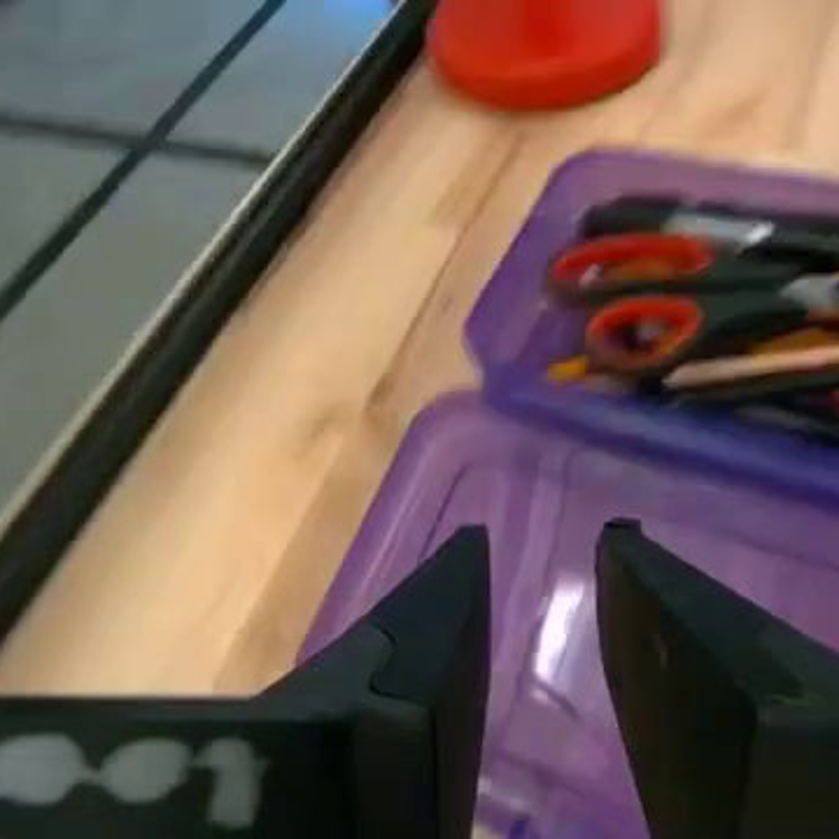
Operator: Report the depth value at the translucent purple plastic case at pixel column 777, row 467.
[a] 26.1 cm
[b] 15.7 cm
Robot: a
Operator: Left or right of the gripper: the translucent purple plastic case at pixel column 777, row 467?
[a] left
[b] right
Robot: b
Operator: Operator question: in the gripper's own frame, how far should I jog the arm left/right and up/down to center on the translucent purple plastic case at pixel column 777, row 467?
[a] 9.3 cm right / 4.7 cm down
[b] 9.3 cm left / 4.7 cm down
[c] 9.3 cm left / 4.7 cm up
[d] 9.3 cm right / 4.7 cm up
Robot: a
